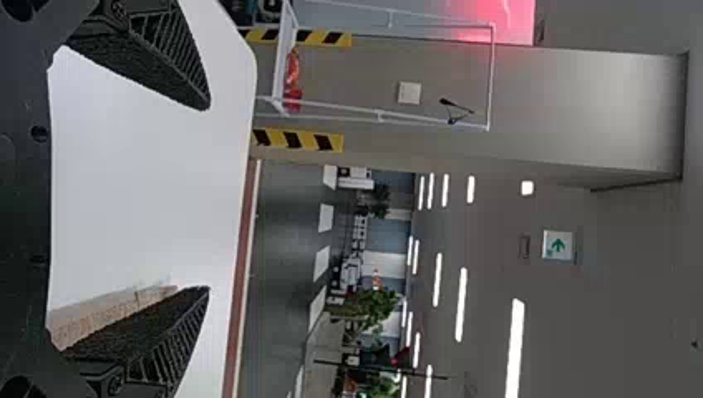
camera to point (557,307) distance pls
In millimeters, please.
3136 mm

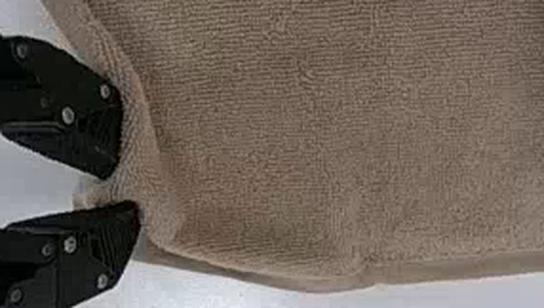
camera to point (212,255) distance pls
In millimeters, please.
212 mm

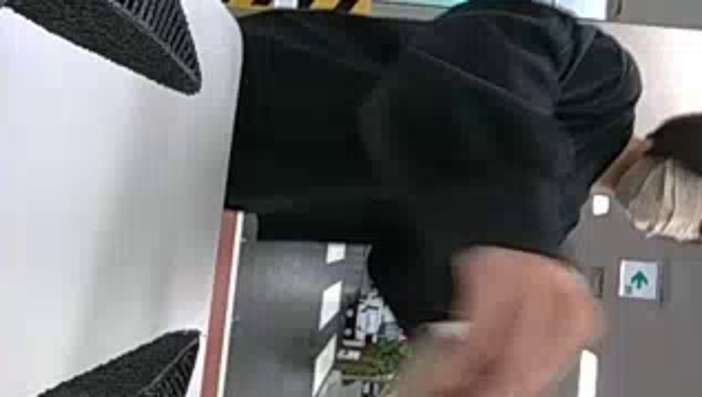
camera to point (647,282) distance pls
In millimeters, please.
2810 mm

